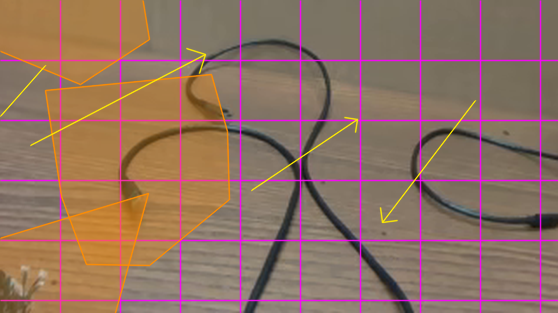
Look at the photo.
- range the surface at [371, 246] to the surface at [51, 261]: 20.5 cm.
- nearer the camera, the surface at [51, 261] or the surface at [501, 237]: The surface at [51, 261].
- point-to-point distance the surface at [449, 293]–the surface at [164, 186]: 21.4 cm.
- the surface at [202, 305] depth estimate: 33.9 cm.
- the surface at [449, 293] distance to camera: 37.0 cm.
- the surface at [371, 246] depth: 39.9 cm.
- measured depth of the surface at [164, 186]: 42.9 cm.
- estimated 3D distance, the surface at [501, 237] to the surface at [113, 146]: 31.1 cm.
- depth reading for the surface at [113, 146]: 46.3 cm.
